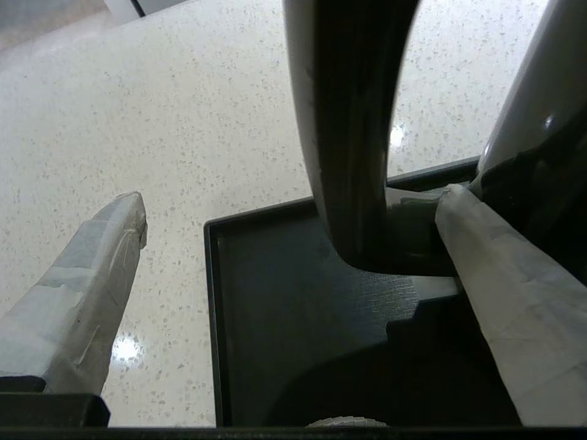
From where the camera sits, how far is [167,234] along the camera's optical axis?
303 mm

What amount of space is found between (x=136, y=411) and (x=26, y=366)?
0.20m

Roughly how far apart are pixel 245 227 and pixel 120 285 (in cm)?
17.8

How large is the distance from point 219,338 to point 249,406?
43 millimetres

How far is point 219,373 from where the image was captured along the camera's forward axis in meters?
0.23

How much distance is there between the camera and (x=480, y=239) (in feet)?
0.39

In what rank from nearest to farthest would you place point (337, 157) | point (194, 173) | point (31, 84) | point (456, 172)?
point (337, 157) < point (456, 172) < point (194, 173) < point (31, 84)

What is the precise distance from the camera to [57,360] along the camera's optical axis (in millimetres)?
76

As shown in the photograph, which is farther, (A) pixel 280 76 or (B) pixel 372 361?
(A) pixel 280 76

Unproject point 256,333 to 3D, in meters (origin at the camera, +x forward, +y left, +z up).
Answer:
(0.248, 0.024, -0.071)

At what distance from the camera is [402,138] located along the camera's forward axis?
12.06 inches

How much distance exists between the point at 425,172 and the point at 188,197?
0.582 ft

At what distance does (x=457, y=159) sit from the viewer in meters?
0.29

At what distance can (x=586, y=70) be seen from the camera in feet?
0.30

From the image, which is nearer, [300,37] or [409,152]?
[300,37]

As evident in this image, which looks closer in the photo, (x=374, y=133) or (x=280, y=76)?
(x=374, y=133)

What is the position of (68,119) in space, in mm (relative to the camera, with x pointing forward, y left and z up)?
(395, 236, 106)

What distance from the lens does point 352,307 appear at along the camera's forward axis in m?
0.24

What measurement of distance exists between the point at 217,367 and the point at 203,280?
0.07 meters

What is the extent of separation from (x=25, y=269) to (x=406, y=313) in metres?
0.30

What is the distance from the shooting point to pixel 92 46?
44.5cm

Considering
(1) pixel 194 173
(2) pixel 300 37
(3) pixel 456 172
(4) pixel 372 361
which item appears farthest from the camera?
(1) pixel 194 173

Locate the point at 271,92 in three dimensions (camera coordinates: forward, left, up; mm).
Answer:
(352, 20, 112)
